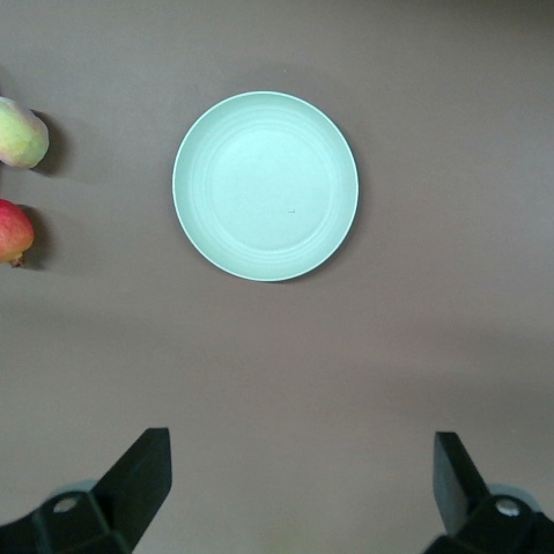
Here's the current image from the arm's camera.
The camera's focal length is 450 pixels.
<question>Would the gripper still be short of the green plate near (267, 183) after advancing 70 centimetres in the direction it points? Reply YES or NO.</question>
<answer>NO</answer>
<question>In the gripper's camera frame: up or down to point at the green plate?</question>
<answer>up</answer>
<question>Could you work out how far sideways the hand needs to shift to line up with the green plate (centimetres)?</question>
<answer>7.1 centimetres to the left</answer>
